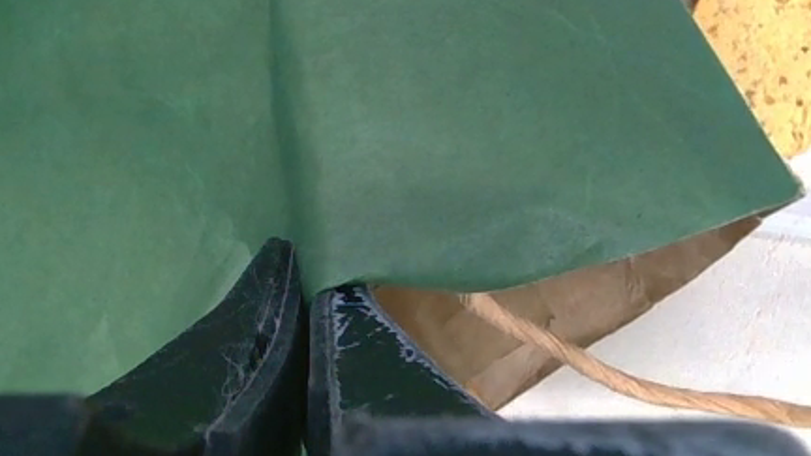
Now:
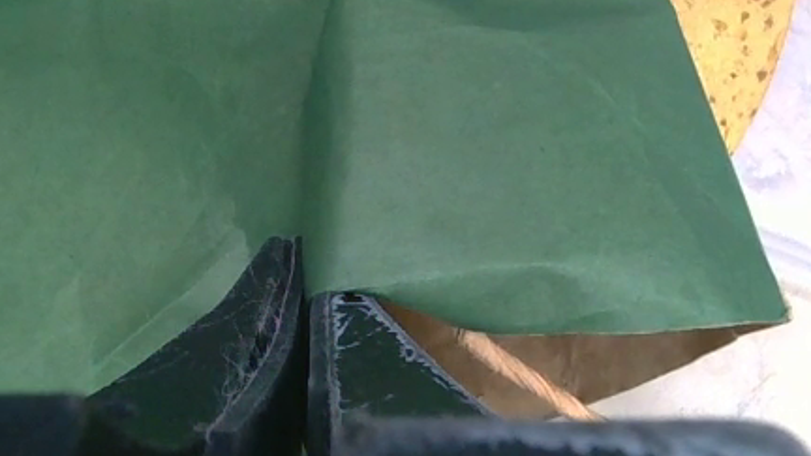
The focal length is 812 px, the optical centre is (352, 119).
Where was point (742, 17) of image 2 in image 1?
out of view
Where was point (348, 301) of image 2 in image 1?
on the gripper
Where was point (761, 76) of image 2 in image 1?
out of view
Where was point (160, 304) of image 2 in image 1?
out of view
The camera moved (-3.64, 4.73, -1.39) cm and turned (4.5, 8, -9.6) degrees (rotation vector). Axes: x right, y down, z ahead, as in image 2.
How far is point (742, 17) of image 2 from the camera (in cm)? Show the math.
Same point in image 1: out of view, so can't triangulate
Depth by eye ~ 38.2 cm
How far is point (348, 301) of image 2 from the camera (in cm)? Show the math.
Same point in image 1: it moves with the camera, so can't triangulate
Depth by eye ~ 11.0 cm
